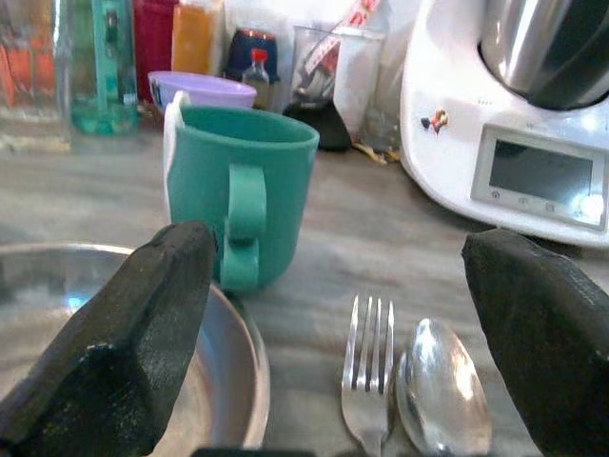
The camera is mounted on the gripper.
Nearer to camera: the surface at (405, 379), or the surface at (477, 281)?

the surface at (477, 281)

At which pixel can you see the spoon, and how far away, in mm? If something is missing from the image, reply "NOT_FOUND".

(442, 383), 171 mm

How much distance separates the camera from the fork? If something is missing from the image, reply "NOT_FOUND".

161 mm

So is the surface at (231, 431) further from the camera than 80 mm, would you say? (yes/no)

yes

